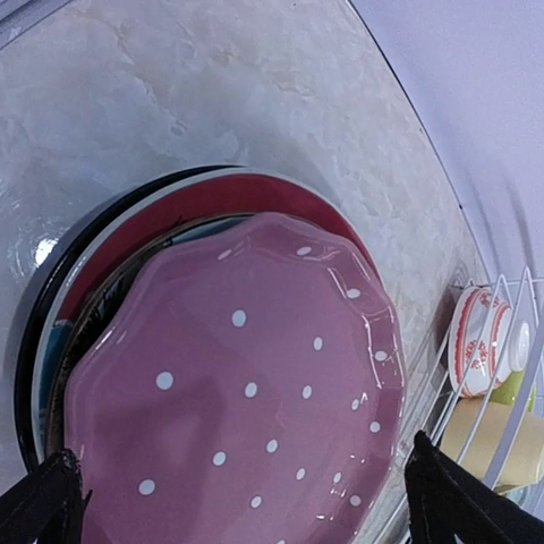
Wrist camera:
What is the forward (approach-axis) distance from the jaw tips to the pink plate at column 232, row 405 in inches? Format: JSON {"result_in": 2.3}
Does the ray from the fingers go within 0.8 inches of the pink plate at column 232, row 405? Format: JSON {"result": false}
